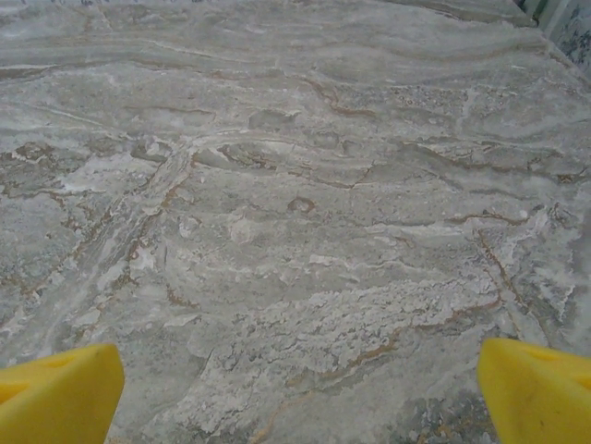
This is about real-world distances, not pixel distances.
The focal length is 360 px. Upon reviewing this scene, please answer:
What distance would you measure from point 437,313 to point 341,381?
0.055 metres

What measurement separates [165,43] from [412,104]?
21.4 centimetres

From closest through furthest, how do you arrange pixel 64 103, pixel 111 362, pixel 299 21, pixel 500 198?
1. pixel 111 362
2. pixel 500 198
3. pixel 64 103
4. pixel 299 21

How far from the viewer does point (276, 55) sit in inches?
11.70

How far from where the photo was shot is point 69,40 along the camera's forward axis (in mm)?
311

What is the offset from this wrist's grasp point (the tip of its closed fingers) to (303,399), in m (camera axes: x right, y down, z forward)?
(0.002, 0.036, 0.051)

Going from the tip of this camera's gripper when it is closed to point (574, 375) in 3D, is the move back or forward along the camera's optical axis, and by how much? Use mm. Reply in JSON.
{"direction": "back", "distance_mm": 23}

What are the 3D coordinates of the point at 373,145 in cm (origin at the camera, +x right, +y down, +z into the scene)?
(5.0, -4.9, 23.3)

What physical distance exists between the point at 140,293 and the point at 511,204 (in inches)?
8.04

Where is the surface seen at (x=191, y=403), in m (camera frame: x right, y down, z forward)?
(-0.042, 0.072, 0.143)

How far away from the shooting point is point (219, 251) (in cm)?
18.5

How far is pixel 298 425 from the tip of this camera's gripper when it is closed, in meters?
0.063

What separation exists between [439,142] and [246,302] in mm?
161

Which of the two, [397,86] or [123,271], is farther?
[397,86]

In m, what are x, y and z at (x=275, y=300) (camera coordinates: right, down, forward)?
(-0.010, 0.036, 0.170)

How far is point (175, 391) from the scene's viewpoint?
14.6cm

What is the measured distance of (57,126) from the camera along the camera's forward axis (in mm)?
243

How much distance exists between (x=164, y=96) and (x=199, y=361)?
0.641 ft

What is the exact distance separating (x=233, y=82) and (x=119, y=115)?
8.5 cm

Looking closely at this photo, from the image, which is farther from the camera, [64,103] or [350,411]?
[64,103]

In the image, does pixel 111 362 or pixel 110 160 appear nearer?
pixel 111 362

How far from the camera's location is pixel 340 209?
0.202 metres

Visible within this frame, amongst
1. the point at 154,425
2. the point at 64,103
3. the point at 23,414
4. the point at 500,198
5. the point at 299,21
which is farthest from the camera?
the point at 299,21

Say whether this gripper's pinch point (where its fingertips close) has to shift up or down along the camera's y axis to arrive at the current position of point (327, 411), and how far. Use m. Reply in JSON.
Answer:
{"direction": "down", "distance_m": 0.039}

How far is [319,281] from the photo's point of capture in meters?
0.175

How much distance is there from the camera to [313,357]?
6.06 inches

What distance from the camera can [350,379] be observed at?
149mm
